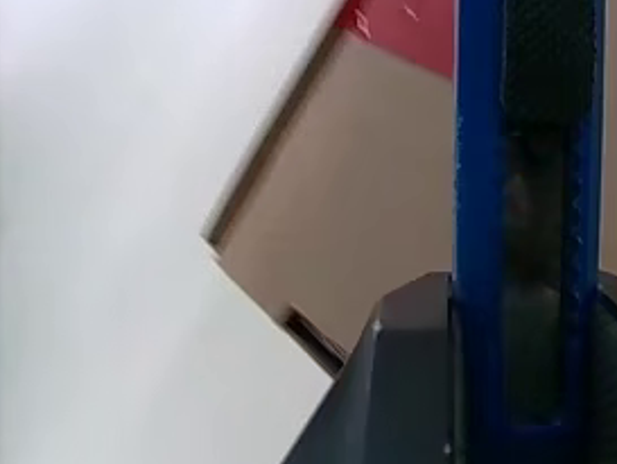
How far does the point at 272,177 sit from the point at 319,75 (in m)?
0.021

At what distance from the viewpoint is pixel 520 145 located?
0.084m

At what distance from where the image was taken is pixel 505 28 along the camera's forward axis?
82 mm

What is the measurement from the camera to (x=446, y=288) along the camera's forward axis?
87 millimetres

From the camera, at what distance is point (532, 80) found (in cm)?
8.1

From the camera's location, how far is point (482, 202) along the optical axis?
0.273 feet

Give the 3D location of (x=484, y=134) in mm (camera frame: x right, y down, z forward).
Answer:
(17, -9, 83)

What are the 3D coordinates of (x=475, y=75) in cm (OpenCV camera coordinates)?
(1.6, -1.5, 8.4)

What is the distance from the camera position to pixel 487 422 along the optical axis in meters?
0.082

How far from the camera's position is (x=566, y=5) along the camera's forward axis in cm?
8.1

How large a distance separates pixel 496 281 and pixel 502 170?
1.1 cm

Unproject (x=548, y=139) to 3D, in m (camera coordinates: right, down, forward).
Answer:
(0.023, -0.009, 0.083)

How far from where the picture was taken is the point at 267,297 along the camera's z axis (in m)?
0.165

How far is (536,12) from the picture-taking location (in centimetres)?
8.1
